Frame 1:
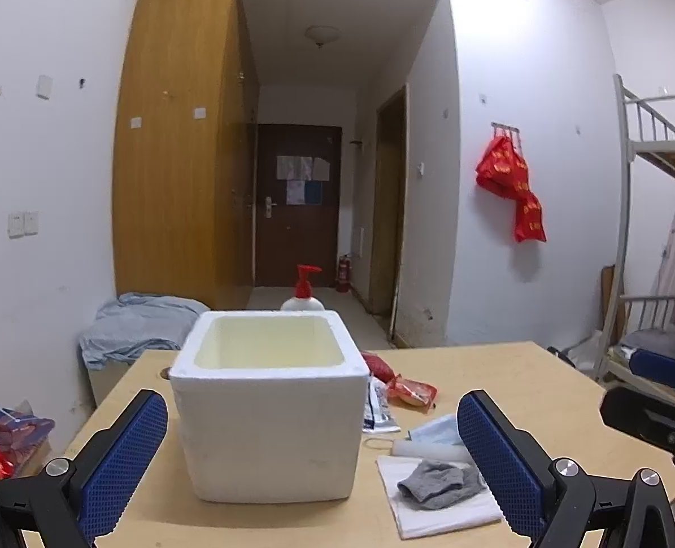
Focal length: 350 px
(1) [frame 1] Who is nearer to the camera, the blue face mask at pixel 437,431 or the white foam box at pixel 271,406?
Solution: the white foam box
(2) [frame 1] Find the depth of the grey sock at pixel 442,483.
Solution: 32.3cm
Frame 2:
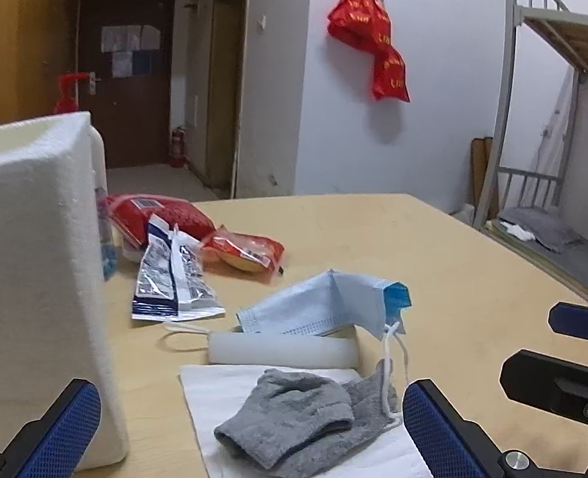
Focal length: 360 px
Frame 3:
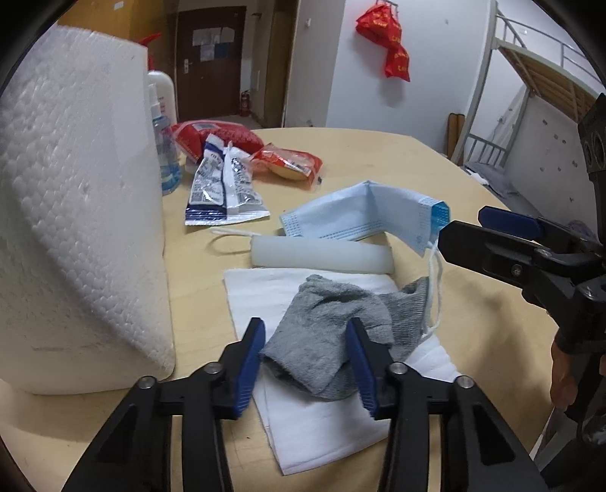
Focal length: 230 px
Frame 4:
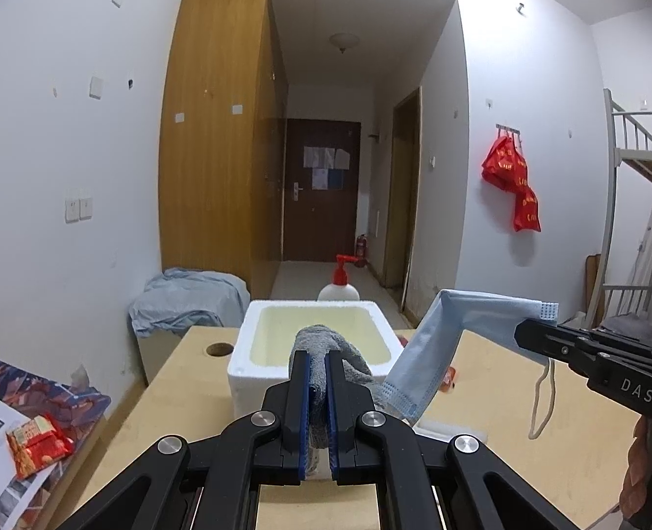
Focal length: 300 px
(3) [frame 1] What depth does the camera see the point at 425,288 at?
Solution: 219.3cm
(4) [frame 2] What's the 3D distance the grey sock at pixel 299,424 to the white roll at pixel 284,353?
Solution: 6.8cm
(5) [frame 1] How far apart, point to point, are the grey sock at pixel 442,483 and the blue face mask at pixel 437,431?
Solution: 10.2cm
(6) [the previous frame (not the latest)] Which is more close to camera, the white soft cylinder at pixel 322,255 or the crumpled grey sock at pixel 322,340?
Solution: the crumpled grey sock
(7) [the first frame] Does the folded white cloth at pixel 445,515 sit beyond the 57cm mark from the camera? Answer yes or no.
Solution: no
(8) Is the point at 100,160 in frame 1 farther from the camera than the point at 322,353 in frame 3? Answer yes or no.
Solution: yes
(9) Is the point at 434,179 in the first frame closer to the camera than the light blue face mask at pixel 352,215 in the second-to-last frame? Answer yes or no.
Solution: no
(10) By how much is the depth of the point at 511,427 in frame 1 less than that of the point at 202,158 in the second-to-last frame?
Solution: 12.7cm
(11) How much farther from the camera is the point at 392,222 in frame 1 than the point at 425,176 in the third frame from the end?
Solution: 106.5cm
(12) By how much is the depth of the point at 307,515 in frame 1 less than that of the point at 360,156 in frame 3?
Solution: 5.0cm
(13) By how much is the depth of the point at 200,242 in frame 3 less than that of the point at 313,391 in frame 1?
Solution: 10.2cm
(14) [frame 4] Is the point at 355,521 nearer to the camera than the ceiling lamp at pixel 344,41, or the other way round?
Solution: the point at 355,521
